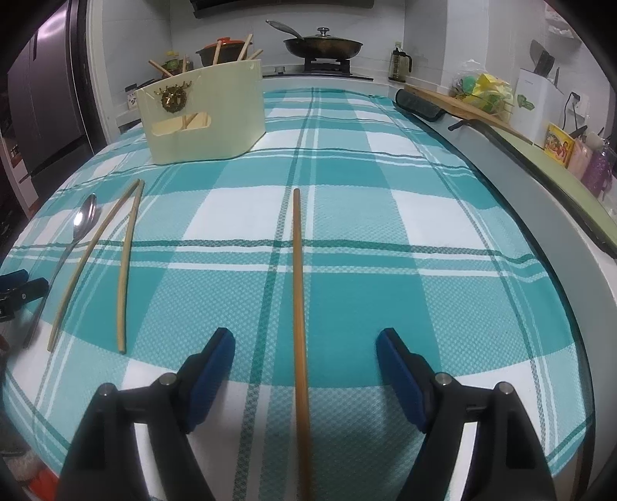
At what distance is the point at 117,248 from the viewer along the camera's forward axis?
16.5 cm

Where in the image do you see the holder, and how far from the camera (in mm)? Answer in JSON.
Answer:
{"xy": [204, 115], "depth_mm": 224}

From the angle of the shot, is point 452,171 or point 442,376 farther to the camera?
point 452,171

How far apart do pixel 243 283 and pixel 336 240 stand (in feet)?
0.231

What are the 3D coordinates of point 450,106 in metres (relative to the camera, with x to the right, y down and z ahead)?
(0.245, -0.267, 0.271)

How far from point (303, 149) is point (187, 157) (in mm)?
154

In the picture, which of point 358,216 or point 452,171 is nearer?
point 358,216

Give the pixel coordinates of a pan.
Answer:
(323, 46)

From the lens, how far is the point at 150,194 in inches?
8.70

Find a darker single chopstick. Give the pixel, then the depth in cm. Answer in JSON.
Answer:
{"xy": [299, 301], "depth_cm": 13.4}

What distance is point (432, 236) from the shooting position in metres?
0.169

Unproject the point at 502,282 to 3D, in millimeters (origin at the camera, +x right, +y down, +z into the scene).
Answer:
(154, 12, 136)

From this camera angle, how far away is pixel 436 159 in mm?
274

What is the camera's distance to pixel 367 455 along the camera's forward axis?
78mm

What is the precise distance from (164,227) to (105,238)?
0.254 feet

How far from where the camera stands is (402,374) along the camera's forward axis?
0.080 m

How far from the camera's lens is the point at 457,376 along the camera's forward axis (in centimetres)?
9.8

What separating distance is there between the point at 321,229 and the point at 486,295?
0.132 meters

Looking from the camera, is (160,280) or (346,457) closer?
(346,457)

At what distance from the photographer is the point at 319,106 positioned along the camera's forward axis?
451 millimetres
